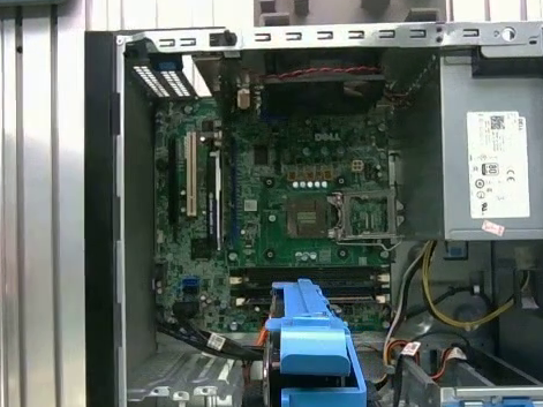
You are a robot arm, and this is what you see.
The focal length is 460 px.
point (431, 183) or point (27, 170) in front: point (431, 183)
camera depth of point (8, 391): 49 centimetres
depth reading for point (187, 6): 52 centimetres
